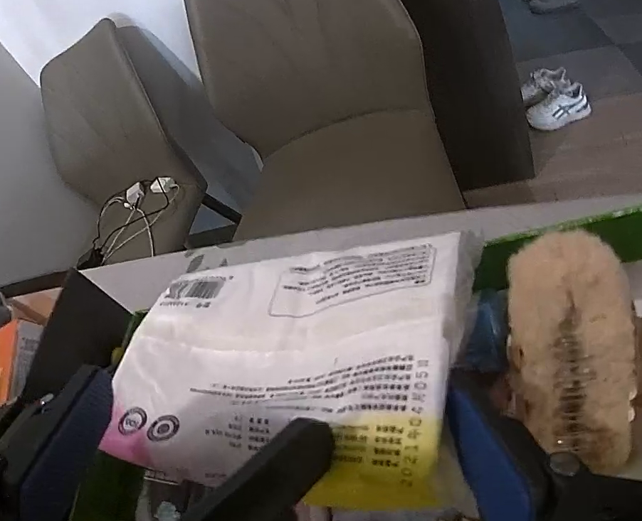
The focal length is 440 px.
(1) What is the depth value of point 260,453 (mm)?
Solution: 91mm
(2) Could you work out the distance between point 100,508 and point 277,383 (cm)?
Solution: 14cm
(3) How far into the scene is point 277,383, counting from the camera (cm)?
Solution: 13cm
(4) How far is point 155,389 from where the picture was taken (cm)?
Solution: 14cm
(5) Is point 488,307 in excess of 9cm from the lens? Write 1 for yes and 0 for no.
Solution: 1
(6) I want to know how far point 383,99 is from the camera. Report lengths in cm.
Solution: 85cm
